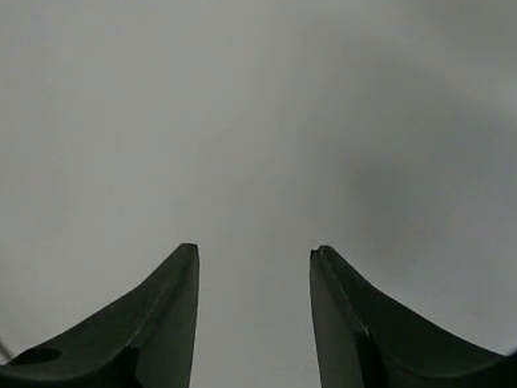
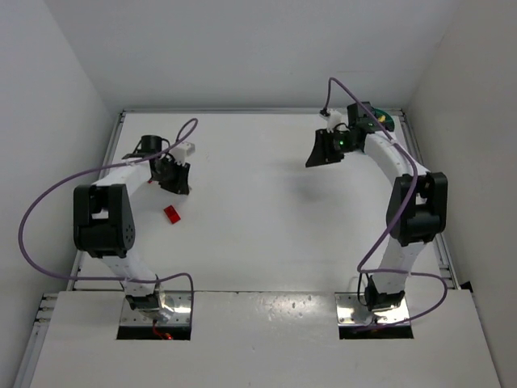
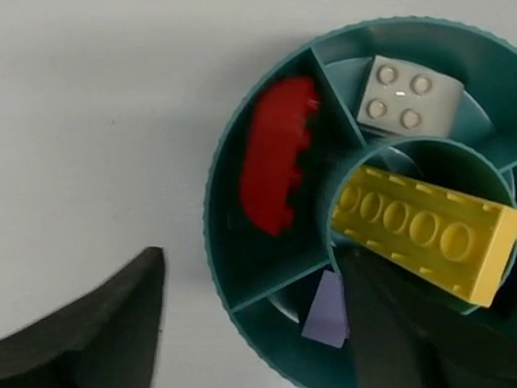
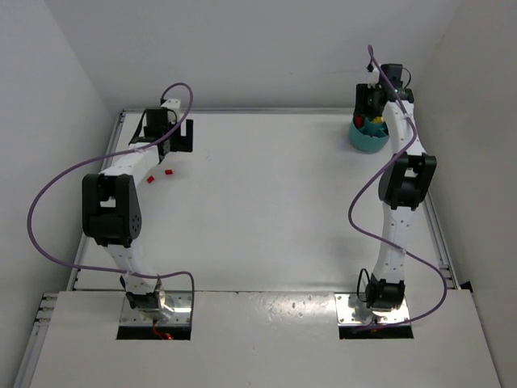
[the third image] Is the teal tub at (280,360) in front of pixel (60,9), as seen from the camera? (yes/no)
Yes
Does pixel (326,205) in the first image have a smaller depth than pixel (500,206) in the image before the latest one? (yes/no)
No
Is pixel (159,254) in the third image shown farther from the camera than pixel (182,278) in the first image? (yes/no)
Yes
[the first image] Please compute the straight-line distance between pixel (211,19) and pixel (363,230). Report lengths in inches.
5.9 inches
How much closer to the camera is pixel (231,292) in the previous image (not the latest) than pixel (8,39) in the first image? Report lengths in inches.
7.8 inches
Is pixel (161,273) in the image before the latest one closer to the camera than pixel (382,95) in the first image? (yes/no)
Yes
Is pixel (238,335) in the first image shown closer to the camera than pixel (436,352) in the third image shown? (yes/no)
No
